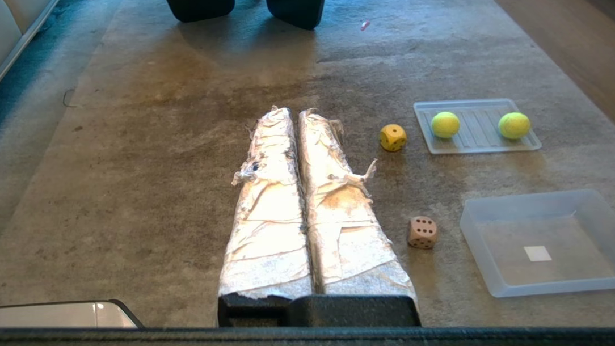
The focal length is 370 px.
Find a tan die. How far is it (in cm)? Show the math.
Location: (422, 232)
Opposite edges: (422, 216), (422, 249)
Apparent size = 249 - 216 = 33 px
True size: about 6.7 cm
Distance = focal length * true size / apparent size = 370 * 6.7 / 33 = 75.1 cm
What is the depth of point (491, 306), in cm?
67.0
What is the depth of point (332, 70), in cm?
115.3
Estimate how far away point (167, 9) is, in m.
1.507
